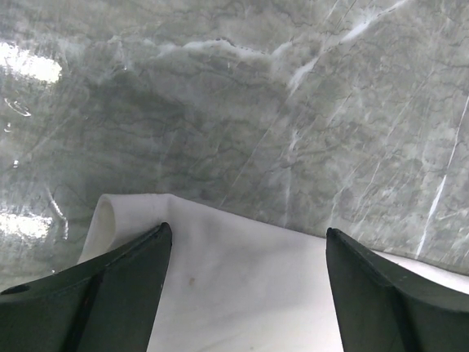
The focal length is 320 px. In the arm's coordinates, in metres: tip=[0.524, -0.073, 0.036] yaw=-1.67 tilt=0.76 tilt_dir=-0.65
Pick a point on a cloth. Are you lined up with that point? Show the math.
Cloth: pixel (247, 320)
Where the gripper would land, going straight down: (232, 221)
Offset right in the image: about 0.009 m
Offset up in the image: about -0.062 m
Image right, in the arm's axes = (cos(yaw), sin(yaw)) = (cos(-1.67), sin(-1.67)) = (-0.099, -0.995)
Image up, in the arm's axes = (-sin(yaw), cos(yaw)) = (0.995, -0.099)
Move = offset right * image right + offset up * image up = 0.009 * (-0.099, -0.995) + (-0.062) * (0.995, -0.099) = (-0.063, -0.003) m
Goal = tip + move = (0.524, -0.073) + (-0.063, -0.003) = (0.461, -0.076) m
Length of the move = sqrt((-0.063)^2 + (-0.003)^2) = 0.063 m
Lined up (within 0.02 m)? 0.063 >= 0.02, so no
